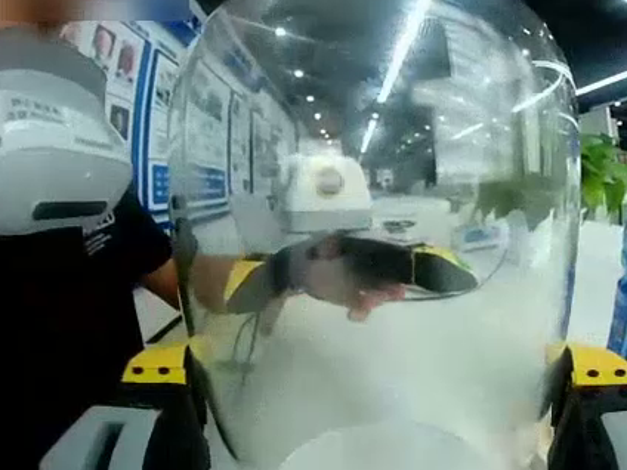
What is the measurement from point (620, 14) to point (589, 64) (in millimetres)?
1130

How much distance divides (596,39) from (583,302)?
3.75 metres

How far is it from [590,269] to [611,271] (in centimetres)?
5.0

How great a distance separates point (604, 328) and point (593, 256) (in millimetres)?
434

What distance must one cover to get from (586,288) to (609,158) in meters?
0.25

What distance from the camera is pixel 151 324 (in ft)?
6.32

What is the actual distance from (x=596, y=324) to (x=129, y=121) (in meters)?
2.13

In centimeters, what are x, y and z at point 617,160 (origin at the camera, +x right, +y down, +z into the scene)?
(55.8, -12.4, 36.5)

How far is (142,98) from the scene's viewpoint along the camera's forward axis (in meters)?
1.67

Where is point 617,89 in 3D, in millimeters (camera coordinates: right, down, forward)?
(4246, -1999, 2492)

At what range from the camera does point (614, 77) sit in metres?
2.29

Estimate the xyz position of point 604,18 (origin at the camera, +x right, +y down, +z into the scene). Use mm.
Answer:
(2781, -2124, 1490)

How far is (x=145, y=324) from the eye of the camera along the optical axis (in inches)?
73.30

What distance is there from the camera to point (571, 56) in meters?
2.35

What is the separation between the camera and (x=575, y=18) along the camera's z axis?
172.4 centimetres

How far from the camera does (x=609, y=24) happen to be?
1.51 meters

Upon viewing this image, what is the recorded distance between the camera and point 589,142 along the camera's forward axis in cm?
38.2

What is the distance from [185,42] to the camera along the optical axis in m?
2.04
